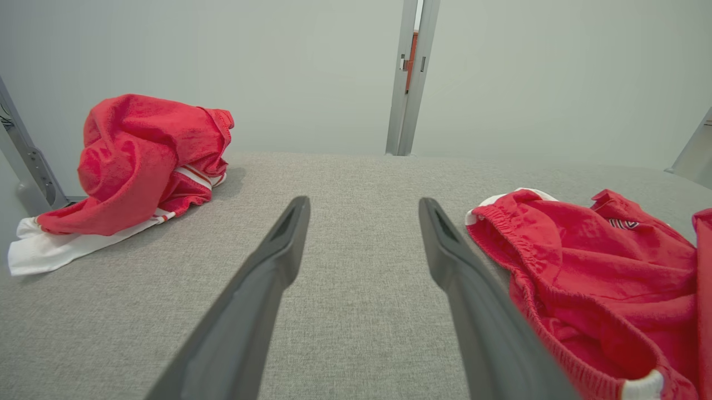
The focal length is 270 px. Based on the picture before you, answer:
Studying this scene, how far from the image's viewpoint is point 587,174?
17.97 inches

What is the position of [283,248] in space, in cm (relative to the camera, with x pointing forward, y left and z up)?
(8.1, 2.1, -1.7)

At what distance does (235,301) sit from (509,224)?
0.824 ft

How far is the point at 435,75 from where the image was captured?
26.61 inches

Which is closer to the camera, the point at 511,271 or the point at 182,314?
the point at 182,314

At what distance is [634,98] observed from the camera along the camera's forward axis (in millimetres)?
732

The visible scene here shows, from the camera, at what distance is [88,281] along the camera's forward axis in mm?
217

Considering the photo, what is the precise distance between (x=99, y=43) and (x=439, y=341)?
870 millimetres

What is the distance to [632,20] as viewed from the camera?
0.627 m

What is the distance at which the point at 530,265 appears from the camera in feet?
0.705

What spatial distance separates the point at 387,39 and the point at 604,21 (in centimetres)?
53.9

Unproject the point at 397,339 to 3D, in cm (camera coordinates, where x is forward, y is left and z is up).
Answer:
(19.3, -3.0, -10.6)

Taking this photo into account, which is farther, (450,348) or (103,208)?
(103,208)

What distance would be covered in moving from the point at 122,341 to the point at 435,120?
0.737m

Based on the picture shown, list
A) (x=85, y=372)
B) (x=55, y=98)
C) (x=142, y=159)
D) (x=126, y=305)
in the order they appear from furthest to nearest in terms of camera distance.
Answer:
(x=55, y=98), (x=142, y=159), (x=126, y=305), (x=85, y=372)

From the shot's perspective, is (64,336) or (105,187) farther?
(105,187)

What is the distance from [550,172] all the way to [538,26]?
418 millimetres

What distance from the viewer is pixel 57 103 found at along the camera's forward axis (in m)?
0.634

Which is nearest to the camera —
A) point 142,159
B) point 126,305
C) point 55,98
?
point 126,305

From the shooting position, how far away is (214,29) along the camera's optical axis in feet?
1.941

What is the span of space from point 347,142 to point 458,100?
0.312 metres

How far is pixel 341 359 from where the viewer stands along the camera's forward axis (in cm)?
18.1

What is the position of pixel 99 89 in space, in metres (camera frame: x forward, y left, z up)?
(0.629, 0.620, 0.250)
